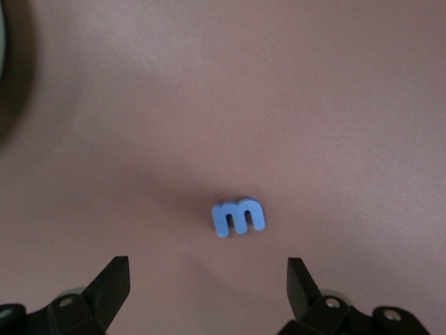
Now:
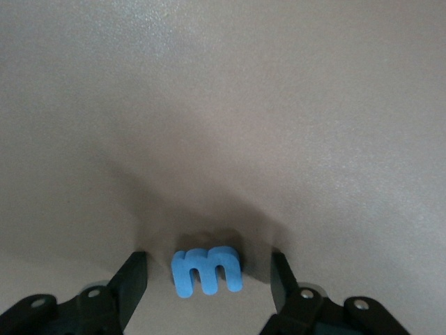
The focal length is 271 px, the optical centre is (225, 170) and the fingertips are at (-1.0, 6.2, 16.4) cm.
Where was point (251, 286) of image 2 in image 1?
[272, 226]
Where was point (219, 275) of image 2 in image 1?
[247, 218]
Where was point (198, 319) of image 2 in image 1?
[233, 252]
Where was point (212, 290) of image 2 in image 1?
[243, 230]
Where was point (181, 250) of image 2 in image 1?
[218, 202]
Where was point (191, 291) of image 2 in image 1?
[227, 231]
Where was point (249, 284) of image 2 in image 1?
[270, 224]
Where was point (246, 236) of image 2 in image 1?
[264, 189]
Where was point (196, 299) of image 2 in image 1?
[231, 237]
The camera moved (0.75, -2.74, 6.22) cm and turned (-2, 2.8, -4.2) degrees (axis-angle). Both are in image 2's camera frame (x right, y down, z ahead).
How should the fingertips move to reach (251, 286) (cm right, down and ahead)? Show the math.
Same point in image 1: (272, 226)
Lens distortion: small
Corrected for the turn = (272, 226) rotated by (2, -2.8, 4.2) degrees = (254, 219)
Parallax in y = 219 - 286 = -67 px
Pixels from centre = 219 - 170 = 49 px
Depth = (focal length * move down - pixels from centre * move ahead) / parallax = (271 * (-2.74) - 49 * 6.22) / (-67) = (-742.54 - 304.78) / (-67) = -1047.32 / (-67) = 15.6 cm
Right of the camera = (x - centre x) * depth / focal length = (251 - 225) * 15.6 / 271 = 1.5 cm
Down from the camera = (y - centre y) * depth / focal length = (286 - 170) * 15.6 / 271 = 6.7 cm
Offset = (right, down, depth) - fingertips = (1.5, 6.7, 15.6) - (-1.0, 6.2, 16.4) = (2.5, 0.5, -0.8) cm
Would the fingertips close on that exact spot? maybe
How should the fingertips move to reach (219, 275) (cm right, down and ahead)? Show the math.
Same point in image 1: (247, 218)
Lens distortion: small
Corrected for the turn = (247, 218) rotated by (2, -2.8, 4.2) degrees = (230, 209)
Parallax in y = 209 - 275 = -66 px
Pixels from centre = 209 - 170 = 39 px
Depth = (focal length * move down - pixels from centre * move ahead) / parallax = (271 * (-2.74) - 39 * 6.22) / (-66) = (-742.54 - 242.58) / (-66) = -985.12 / (-66) = 14.9 cm
Right of the camera = (x - centre x) * depth / focal length = (219 - 225) * 14.9 / 271 = -0.3 cm
Down from the camera = (y - centre y) * depth / focal length = (275 - 170) * 14.9 / 271 = 5.8 cm
Offset = (right, down, depth) - fingertips = (-0.3, 5.8, 14.9) - (-1.0, 6.2, 16.4) = (0.7, -0.4, -1.5) cm
Would the fingertips close on that exact spot? yes
